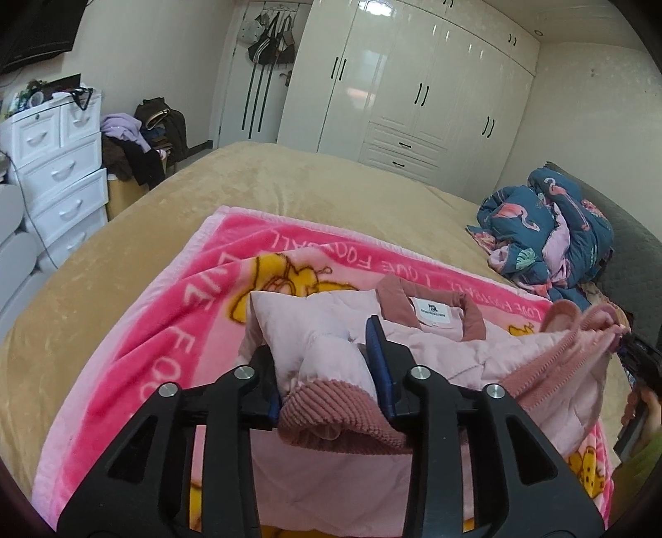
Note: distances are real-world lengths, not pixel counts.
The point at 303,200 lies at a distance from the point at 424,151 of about 1984 mm.
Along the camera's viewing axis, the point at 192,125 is 2181 mm out.
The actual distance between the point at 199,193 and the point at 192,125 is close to 2306 mm.
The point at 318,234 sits 581 mm from the camera.
